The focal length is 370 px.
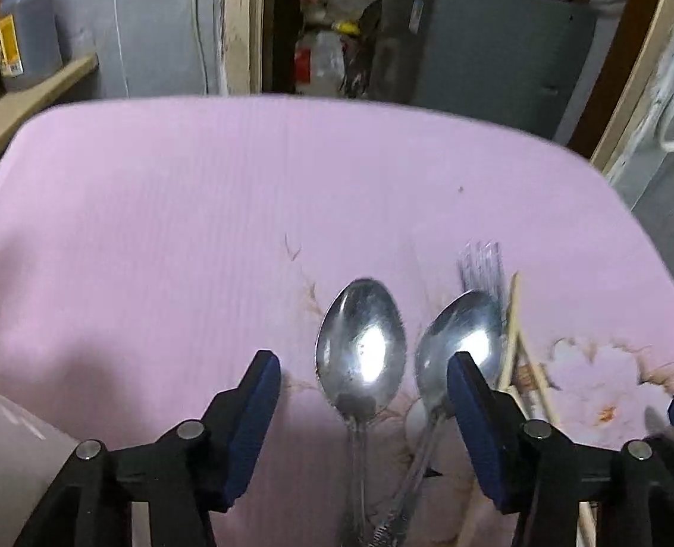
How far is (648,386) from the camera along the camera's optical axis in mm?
141

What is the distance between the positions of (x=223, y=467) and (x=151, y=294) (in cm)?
11.1

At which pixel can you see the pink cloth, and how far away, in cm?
[191, 209], 18.1 cm

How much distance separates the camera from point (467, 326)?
141 mm

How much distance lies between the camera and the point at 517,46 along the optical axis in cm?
71.6

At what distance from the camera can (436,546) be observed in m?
0.103

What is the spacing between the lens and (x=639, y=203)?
23.83 inches

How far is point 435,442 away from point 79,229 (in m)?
0.200

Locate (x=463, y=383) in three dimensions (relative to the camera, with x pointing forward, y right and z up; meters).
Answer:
(0.099, 0.037, -0.032)

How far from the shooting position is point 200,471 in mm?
68

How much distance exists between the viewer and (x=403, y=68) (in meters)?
0.911

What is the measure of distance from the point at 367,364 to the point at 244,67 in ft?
1.633

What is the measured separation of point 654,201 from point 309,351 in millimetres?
821

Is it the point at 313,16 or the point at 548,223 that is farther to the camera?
the point at 313,16

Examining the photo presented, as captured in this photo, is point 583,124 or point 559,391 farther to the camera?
point 583,124

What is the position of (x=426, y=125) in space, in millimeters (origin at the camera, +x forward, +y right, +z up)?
(236, 61, 104)

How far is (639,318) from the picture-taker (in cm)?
16.8
